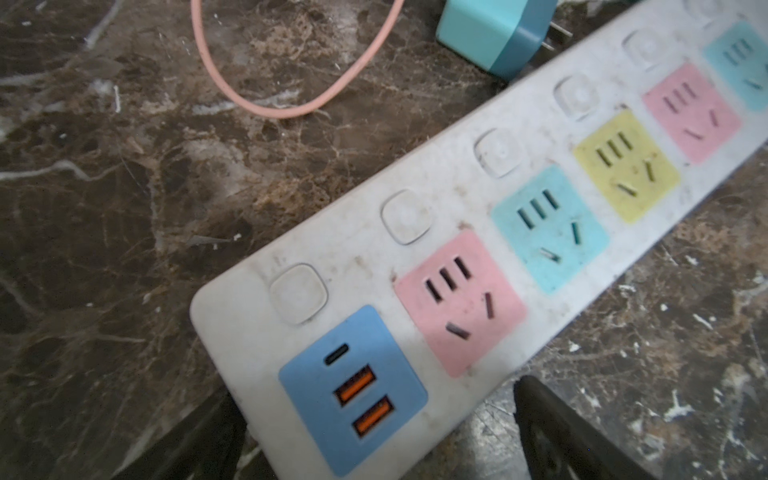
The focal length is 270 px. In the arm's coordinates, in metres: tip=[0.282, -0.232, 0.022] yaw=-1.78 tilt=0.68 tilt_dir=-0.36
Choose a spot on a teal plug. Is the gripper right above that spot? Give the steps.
Teal plug: at (494, 32)
Spot straight below the gripper: (378, 395)
Gap right in the image ≈ 0.050 m
Gap up in the image ≈ 0.135 m
Image right, in the arm's axes = (cos(yaw), sin(yaw)) = (cos(-1.78), sin(-1.78)) = (-0.208, -0.978)
Image up, in the arm's axes = (-sin(yaw), cos(yaw)) = (0.978, -0.208)
Move = gap right × image right + gap up × image up = 0.050 × (-0.208, -0.978) + 0.135 × (0.978, -0.208) = (0.122, -0.077) m
New position = tip + move = (0.282, -0.232) + (0.122, -0.077) = (0.404, -0.309) m
Distance to move = √(0.122² + (-0.077)²) = 0.144 m
Lined up (within 0.02 m)? 0.144 ≥ 0.02, so no
